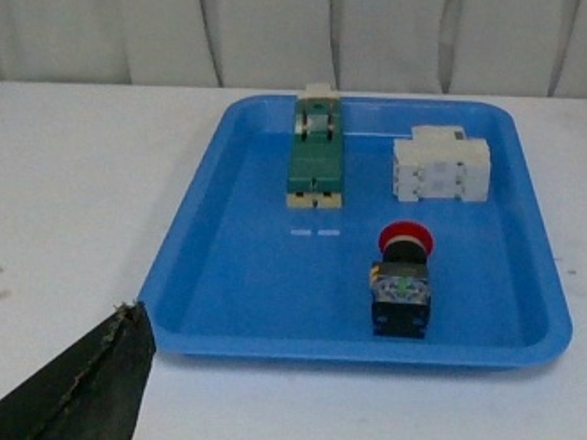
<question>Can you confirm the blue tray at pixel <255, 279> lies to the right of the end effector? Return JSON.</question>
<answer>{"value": false}</answer>
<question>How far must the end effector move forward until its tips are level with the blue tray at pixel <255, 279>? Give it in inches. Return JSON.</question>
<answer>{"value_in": 12.5}</answer>
